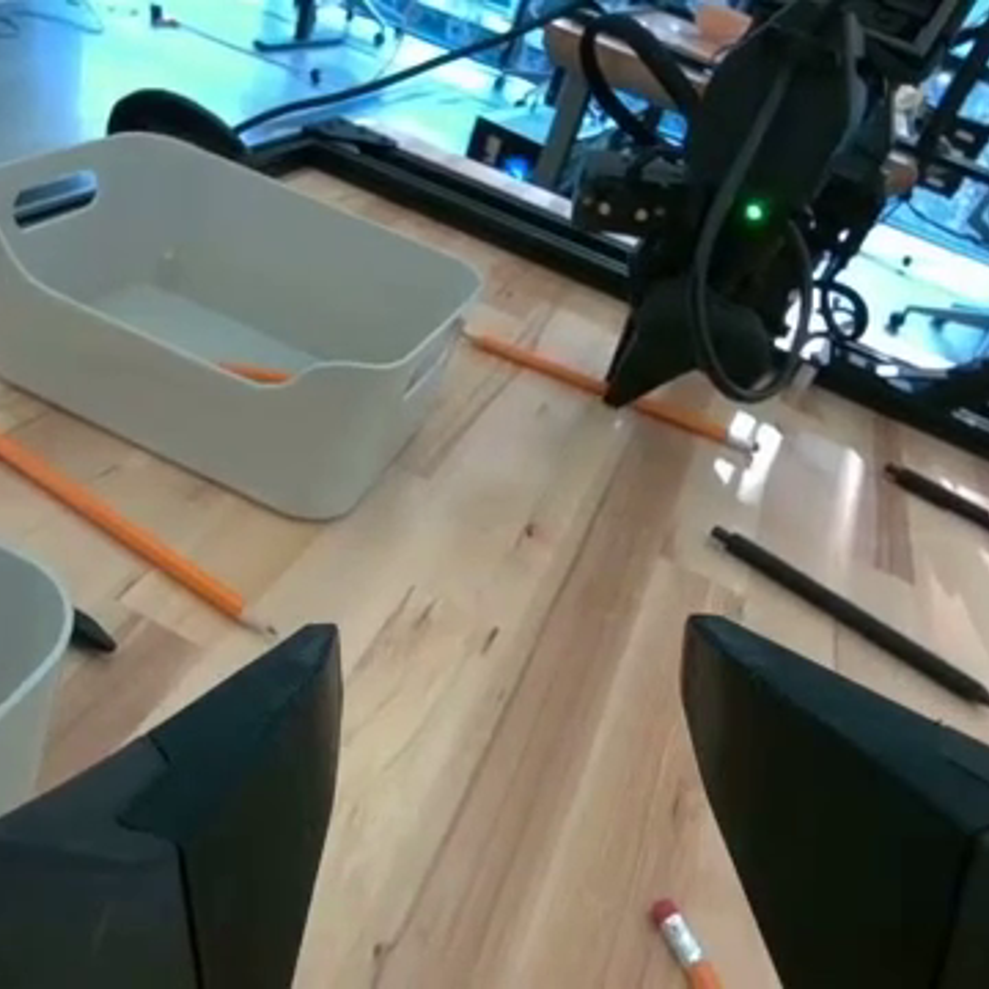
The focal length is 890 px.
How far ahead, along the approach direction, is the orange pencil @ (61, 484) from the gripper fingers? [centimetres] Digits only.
22.6
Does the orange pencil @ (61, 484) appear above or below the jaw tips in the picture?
above
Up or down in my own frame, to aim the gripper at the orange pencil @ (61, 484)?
down
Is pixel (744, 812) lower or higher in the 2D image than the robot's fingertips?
lower
